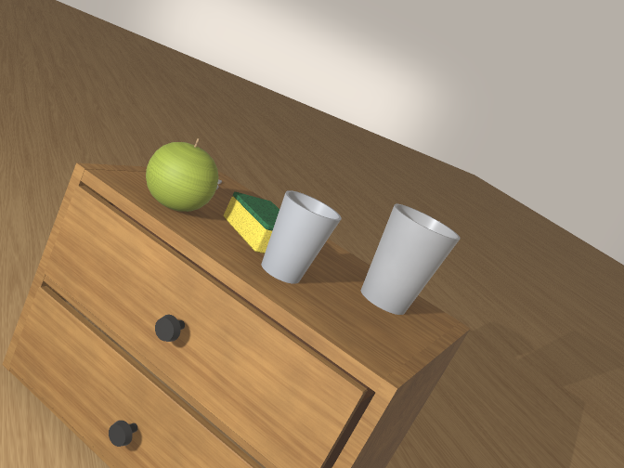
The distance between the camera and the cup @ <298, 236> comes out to 26.7 in.
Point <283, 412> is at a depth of 24.6 in.
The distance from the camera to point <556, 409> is 63.3 in.
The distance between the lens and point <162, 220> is 27.5 in.
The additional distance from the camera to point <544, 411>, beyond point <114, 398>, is 32.9 in.
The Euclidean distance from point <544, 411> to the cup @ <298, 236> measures 44.0 in.
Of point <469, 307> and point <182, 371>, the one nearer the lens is point <182, 371>.
